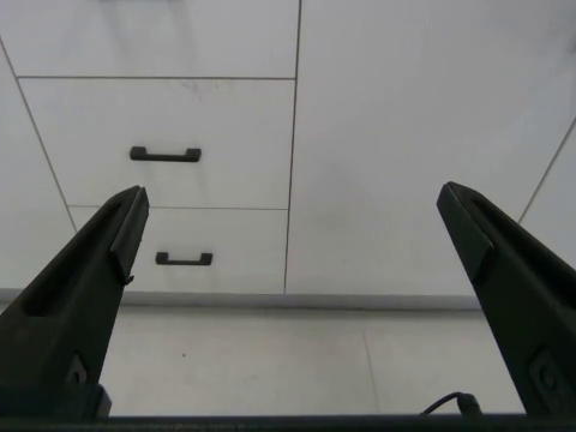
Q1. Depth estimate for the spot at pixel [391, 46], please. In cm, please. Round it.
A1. Close to 49 cm.

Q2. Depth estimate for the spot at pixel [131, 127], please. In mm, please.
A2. It's about 545 mm away.

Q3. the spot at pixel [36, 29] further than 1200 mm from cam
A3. No

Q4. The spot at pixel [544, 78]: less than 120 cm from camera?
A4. Yes

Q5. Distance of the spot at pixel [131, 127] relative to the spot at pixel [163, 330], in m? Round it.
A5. Roughly 0.44 m.

